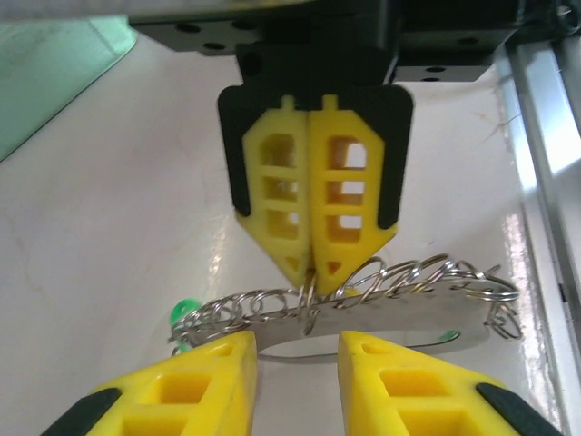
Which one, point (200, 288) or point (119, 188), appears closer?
point (200, 288)

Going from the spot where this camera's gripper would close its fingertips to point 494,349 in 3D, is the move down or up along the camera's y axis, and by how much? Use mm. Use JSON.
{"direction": "down", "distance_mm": 34}

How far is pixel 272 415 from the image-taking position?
19.7 cm

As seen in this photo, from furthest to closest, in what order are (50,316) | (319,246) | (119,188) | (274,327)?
(119,188)
(50,316)
(274,327)
(319,246)

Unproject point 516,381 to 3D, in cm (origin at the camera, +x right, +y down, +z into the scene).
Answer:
(11.3, 8.2, 17.7)

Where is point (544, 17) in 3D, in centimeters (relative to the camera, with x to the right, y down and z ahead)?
(19.2, -15.1, 26.8)

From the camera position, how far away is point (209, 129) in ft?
1.046

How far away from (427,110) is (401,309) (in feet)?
0.651

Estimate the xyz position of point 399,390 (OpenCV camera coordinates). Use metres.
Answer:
(0.022, 0.035, 0.072)

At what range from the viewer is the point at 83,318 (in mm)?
259

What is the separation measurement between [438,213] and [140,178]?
0.244 m

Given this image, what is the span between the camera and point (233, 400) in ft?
0.220

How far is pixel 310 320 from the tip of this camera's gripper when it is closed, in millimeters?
31

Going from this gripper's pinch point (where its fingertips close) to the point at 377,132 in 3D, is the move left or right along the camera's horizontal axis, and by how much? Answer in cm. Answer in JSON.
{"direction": "right", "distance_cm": 2.0}

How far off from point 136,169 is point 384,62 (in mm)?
284

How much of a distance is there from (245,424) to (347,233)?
0.193 feet

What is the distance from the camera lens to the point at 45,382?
0.793ft

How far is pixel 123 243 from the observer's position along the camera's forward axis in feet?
0.925

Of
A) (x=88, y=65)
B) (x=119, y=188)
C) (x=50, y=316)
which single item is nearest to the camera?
(x=50, y=316)

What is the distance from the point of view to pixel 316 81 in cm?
8.9

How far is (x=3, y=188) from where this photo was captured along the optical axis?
355 millimetres

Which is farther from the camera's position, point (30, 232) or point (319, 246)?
point (30, 232)

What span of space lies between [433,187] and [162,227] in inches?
7.95

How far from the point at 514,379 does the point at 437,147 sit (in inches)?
5.91

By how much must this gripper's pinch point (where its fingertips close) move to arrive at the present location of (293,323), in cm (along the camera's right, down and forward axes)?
(-0.1, 0.4, 3.6)

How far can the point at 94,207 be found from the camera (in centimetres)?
31.0

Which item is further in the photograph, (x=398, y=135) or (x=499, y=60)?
(x=499, y=60)
